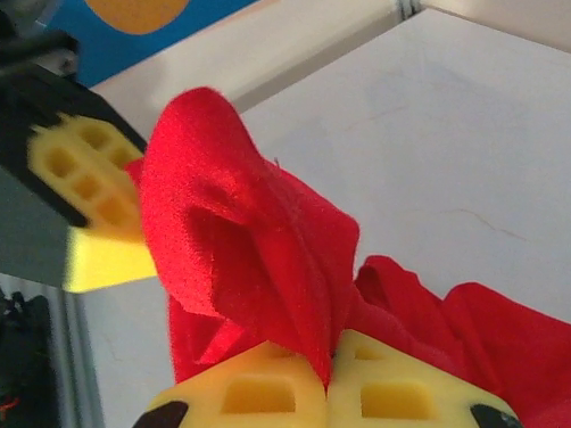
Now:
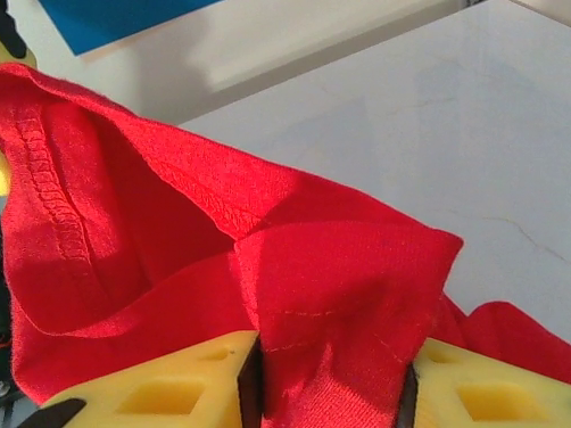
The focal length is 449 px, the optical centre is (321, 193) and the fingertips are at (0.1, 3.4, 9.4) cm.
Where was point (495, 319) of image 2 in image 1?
[465, 298]
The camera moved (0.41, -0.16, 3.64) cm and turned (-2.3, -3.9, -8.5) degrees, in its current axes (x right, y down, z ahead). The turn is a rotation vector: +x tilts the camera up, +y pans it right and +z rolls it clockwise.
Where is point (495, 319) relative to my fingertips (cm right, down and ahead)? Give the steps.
Same point in image 1: (465, 298)
Lens distortion: small
Corrected for the turn = (465, 298) rotated by (2.3, 3.9, 8.5) degrees = (482, 304)
Shift in y = 304 − 319 = -15 px
Pixels from centre = 304 − 193 = 111 px
Depth = (focal length × move down − pixels from centre × move ahead) / shift = (449 × (-0.16) − 111 × 3.64) / (-15) = (-71.84 − 404.04) / (-15) = -475.88 / (-15) = 31.7 cm
Right of the camera = (x − centre x) × depth / focal length = (495 − 321) × 31.7 / 449 = 12.3 cm
Down from the camera = (y − centre y) × depth / focal length = (319 − 193) × 31.7 / 449 = 8.9 cm
From the fingertips = (right, down, depth) − fingertips = (12.3, 8.9, 31.7) − (0.1, 3.4, 9.4) = (12.2, 5.5, 22.3) cm
Would the fingertips close on that exact spot? no
